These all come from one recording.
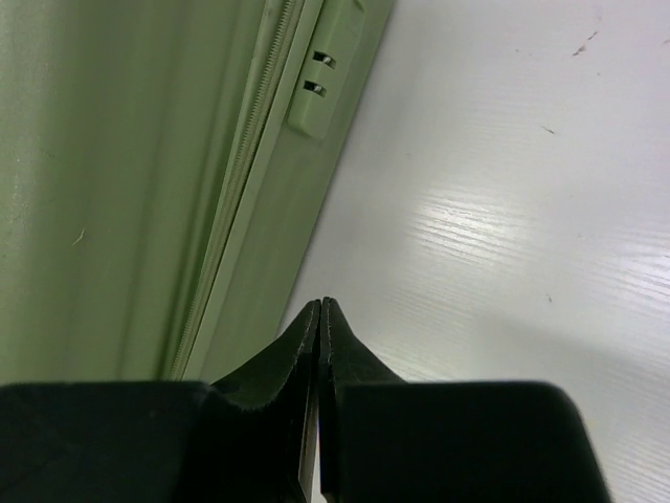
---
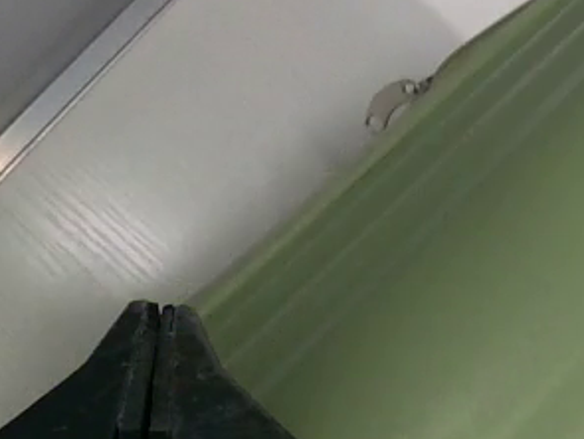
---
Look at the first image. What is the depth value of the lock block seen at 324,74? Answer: 9.3 in
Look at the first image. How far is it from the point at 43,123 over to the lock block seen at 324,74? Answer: 5.6 in
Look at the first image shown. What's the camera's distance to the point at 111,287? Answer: 7.7 in
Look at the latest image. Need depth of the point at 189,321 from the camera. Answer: 5.0 in
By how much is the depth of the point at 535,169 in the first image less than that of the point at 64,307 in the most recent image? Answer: 4.3 in
